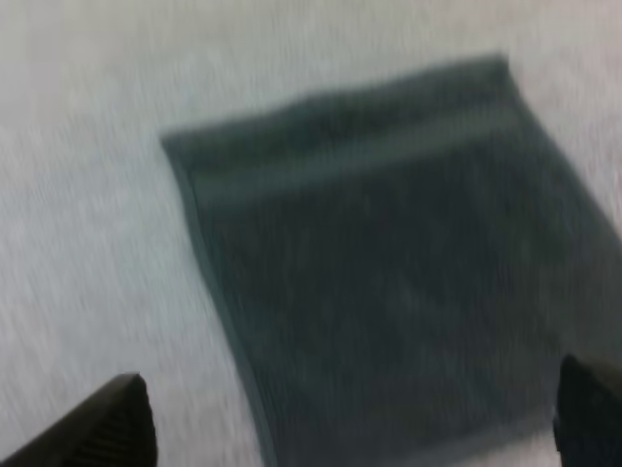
Give me the range from the camera to point (592, 197). (in mm) Reply in plain English.

Depth: 356 mm.

What's the 3D distance point (375, 145) to point (19, 191)? (in mm) Reply in plain English.

Around 197 mm.

need distance point (404, 278) to point (302, 89)
(in mm) Reply in plain English.

About 130 mm.

How far away does point (302, 89) sit from the point where this was shot? (in mm) Reply in plain English.

It's roughly 357 mm from the lens.

Tell me which of point (143, 416) and point (404, 278) is more distant from the lens. Reply in plain English.

I think point (404, 278).

Give an estimate of the distance between point (259, 276) and point (592, 197). (in mm) Reply in plain English.

The distance is about 204 mm.

For this image, determine the depth of point (19, 191). (in mm) Reply in plain English.

Around 316 mm.

What depth would a depth sensor at the camera report for point (259, 276)? (in mm) Reply in plain English.

Its depth is about 317 mm.

